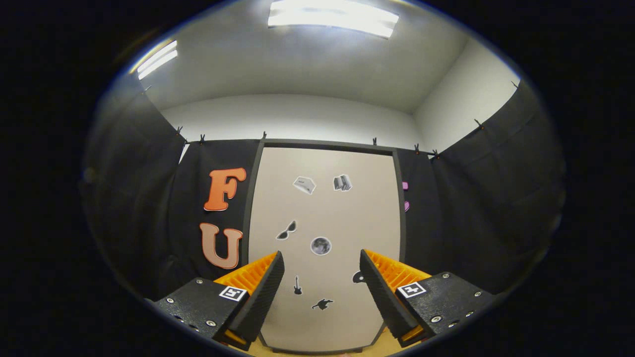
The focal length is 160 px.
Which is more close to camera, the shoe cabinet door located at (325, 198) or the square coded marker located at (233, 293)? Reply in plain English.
Looks like the square coded marker.
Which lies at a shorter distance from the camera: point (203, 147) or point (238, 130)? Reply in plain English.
Looks like point (203, 147).
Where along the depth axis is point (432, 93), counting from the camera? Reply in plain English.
That's 1.304 m.
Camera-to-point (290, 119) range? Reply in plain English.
It's 1.539 m away.
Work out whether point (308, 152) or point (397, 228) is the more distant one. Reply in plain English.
Point (308, 152) is further.
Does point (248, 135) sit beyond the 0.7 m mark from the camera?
yep
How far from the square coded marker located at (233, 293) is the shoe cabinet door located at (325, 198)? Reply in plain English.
Somewhere around 0.319 m.
